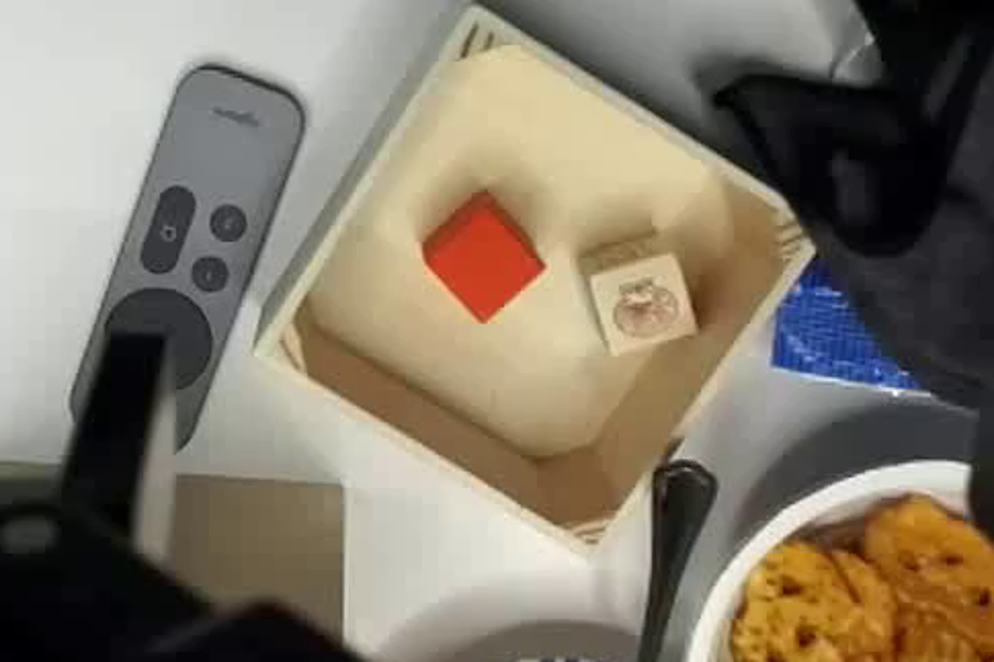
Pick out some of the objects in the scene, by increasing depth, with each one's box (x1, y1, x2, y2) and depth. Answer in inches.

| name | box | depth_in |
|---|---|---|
| wooden block | [582, 236, 697, 355] | 19.2 |
| red cube | [422, 193, 545, 322] | 19.3 |
| gray remote control | [70, 66, 303, 447] | 20.2 |
| wooden tray | [256, 2, 810, 545] | 20.5 |

